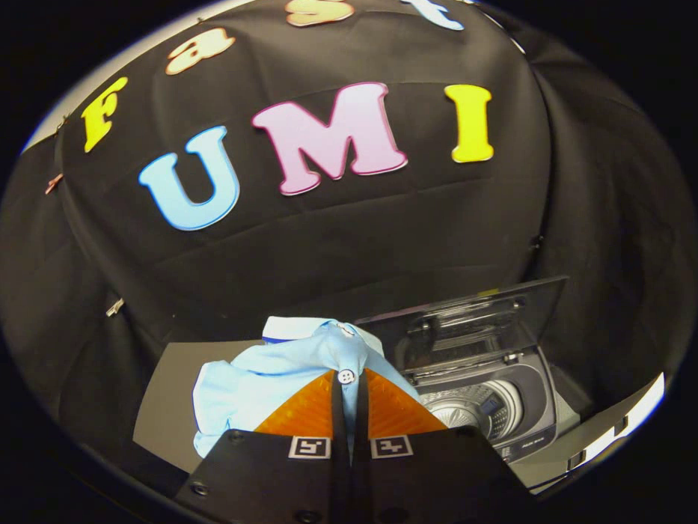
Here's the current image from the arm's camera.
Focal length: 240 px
From where this photo was taken, how far away is the grey tabletop located at x=166, y=399, in meters? Number only.
=> 0.253
Is pixel x=239, y=296 more remote from the camera than pixel x=375, y=137?
=> Yes.
Give the depth of pixel x=160, y=215 relative to the camera. Report lengths in meters. Number only.
=> 0.610
whats closer to the camera pixel x=172, y=247 or pixel x=337, y=432
=> pixel x=337, y=432
